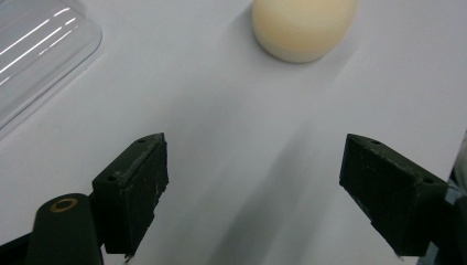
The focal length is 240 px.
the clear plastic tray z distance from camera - 16.5 centimetres
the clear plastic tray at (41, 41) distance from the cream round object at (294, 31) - 17.2 centimetres
